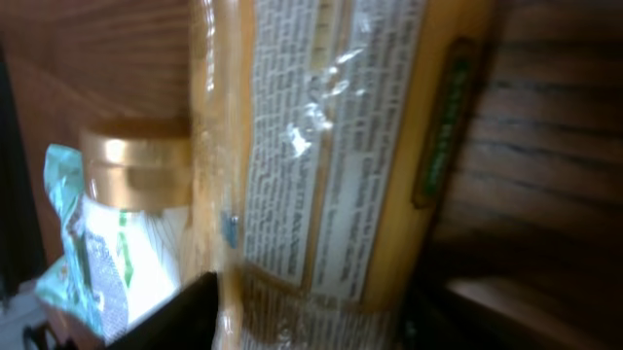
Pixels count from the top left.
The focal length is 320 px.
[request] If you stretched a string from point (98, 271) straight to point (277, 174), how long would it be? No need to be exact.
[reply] About 12 centimeters.
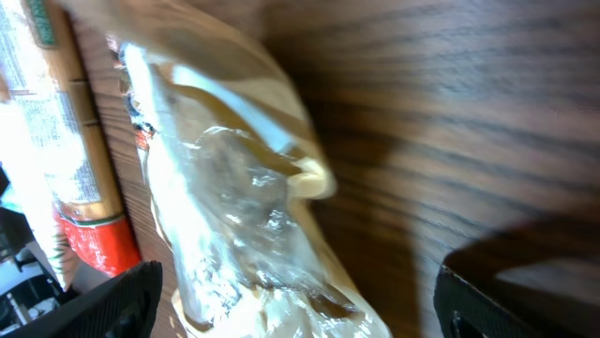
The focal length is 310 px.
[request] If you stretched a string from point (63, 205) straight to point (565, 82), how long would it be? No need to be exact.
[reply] About 30 centimeters.
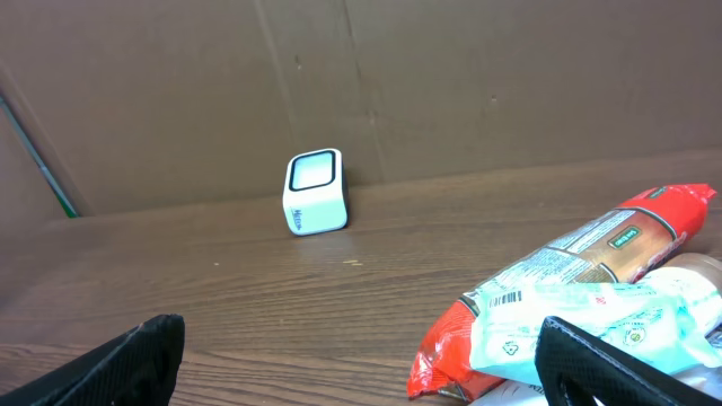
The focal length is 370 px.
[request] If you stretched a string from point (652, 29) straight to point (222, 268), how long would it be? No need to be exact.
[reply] About 65 centimeters.
